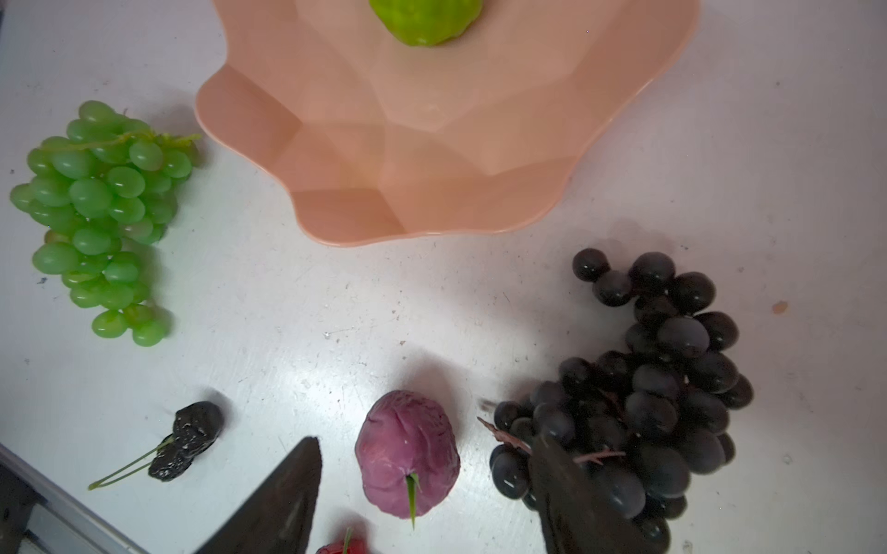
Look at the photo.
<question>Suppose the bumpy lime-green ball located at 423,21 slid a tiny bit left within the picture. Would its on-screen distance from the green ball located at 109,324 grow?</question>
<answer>no</answer>
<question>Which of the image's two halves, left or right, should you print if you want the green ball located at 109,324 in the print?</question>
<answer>left</answer>
